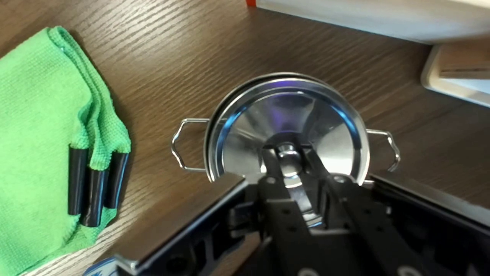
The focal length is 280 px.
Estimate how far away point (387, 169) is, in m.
0.21
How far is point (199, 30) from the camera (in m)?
0.20
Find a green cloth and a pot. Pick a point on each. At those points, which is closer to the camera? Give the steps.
Green cloth: pixel (56, 109), depth ≈ 20.7 cm
Pot: pixel (285, 107), depth ≈ 17.6 cm
Comparison: 17.6 < 20.7
Closer: pot
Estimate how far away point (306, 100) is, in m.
0.17
